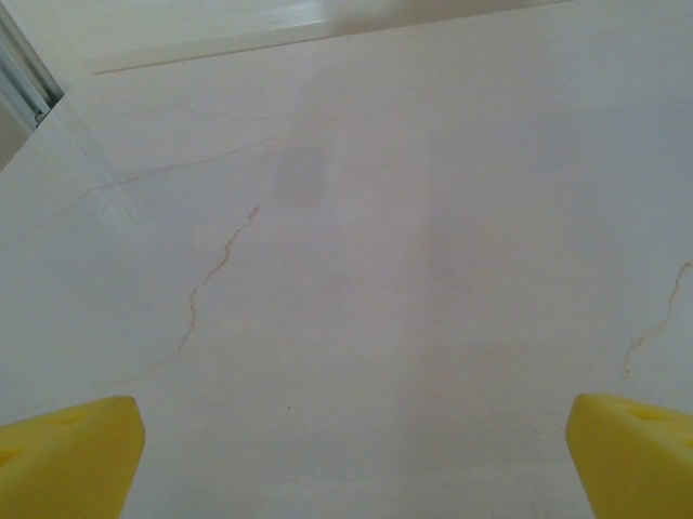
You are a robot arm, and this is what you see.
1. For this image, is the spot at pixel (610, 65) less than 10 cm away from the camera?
No.
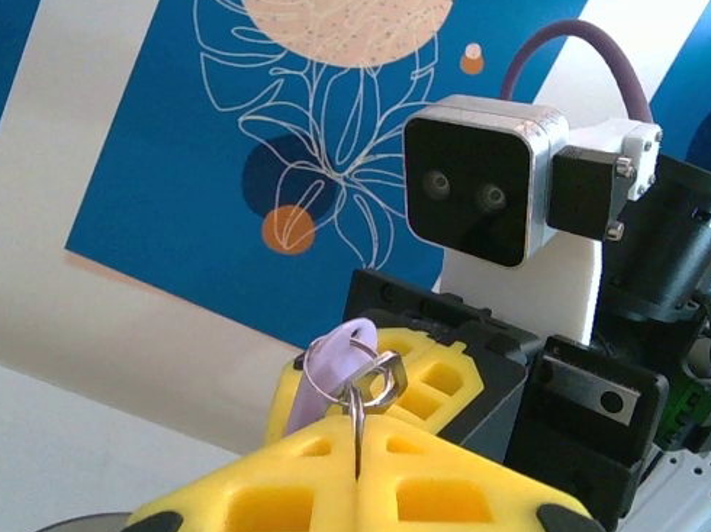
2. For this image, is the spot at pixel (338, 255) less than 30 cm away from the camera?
No.
